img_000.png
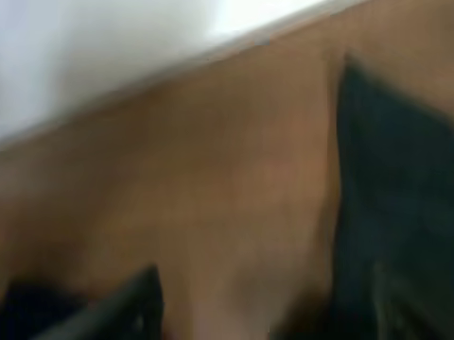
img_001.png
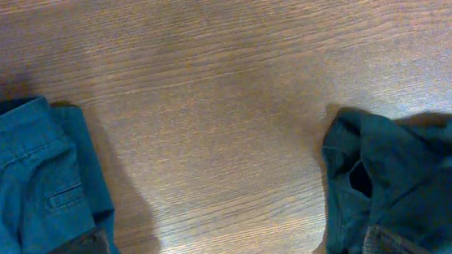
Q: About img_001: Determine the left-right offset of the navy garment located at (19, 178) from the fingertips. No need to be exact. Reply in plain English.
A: Maybe 19 centimeters to the left.
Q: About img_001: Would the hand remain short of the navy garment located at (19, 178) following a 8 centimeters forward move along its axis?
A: yes
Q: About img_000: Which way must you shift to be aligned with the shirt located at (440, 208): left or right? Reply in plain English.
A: right
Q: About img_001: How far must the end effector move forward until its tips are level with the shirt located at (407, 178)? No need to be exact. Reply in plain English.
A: Estimated 18 centimeters.
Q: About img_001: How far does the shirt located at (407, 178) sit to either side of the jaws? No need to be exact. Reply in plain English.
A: Approximately 20 centimeters to the right.
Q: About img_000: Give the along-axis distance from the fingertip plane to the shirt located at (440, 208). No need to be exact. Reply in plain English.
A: 9 centimeters more.
